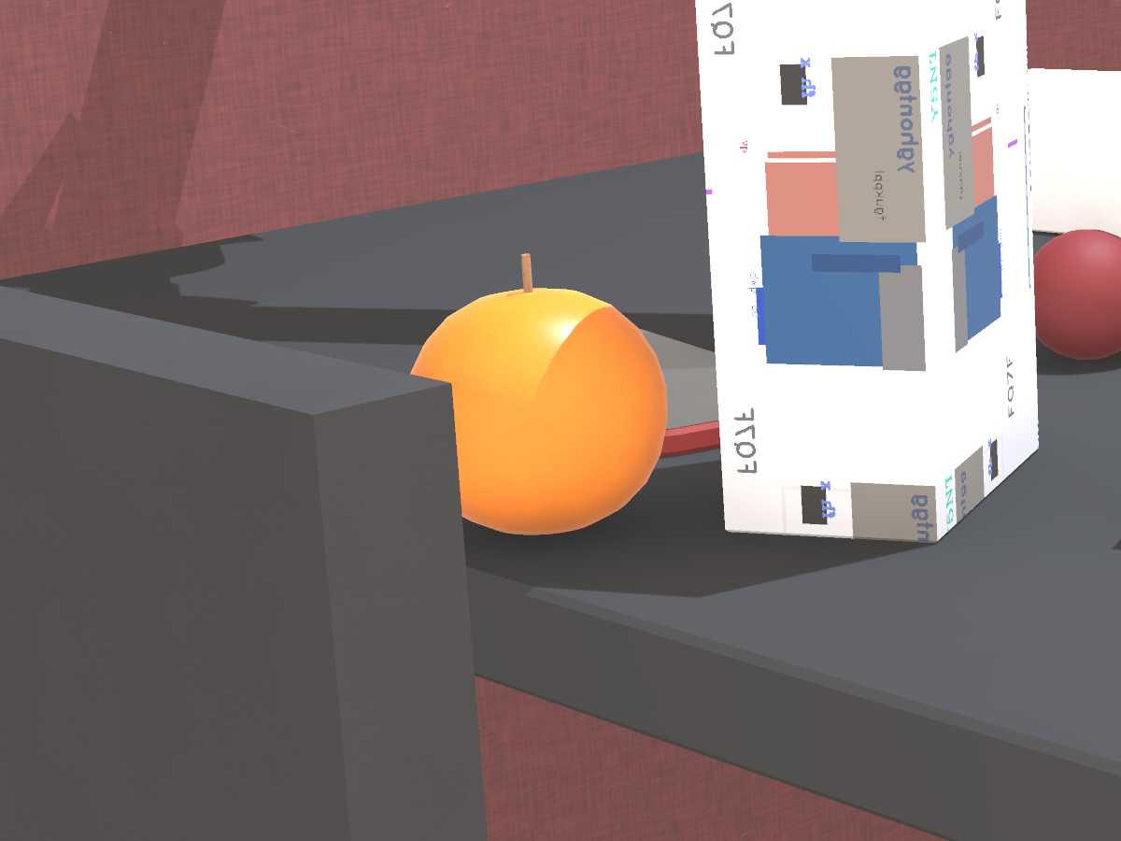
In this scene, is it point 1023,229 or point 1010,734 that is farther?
point 1023,229

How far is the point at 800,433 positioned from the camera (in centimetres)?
73.5

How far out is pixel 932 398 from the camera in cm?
71.9

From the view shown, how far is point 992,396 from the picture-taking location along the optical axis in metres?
0.768

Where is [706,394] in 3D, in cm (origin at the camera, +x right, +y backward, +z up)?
(4.6, -87.7, 0.8)

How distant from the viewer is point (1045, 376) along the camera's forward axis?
0.907 m

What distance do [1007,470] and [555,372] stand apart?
14.1 centimetres

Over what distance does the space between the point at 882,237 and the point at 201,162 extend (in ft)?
2.257

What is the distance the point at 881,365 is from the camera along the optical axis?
0.721m

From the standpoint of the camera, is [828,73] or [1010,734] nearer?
[1010,734]

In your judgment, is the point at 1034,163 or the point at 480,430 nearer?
the point at 480,430

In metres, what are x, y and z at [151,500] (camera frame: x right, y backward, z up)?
(-0.052, -0.361, -0.010)

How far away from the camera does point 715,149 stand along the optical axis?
726mm

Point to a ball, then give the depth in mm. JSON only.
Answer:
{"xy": [1079, 294], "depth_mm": 903}

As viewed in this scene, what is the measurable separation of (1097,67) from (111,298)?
0.789m

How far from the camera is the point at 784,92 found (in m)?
0.715

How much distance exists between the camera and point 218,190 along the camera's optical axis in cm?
135.6

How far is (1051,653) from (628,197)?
72.2 centimetres
